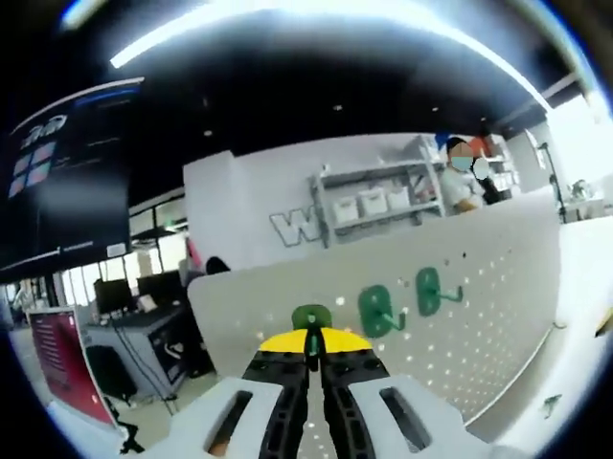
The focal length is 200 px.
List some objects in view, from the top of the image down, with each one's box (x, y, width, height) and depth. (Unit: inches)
1. metal shelf: [321, 160, 106, 28], 92.1 in
2. white storage bin: [387, 186, 24, 24], 87.6 in
3. white storage bin: [359, 187, 29, 29], 82.9 in
4. white storage bin: [332, 196, 27, 28], 82.6 in
5. metal shelf: [334, 201, 106, 30], 88.0 in
6. white letter w sign: [269, 206, 52, 41], 102.8 in
7. black computer monitor: [137, 271, 50, 36], 98.0 in

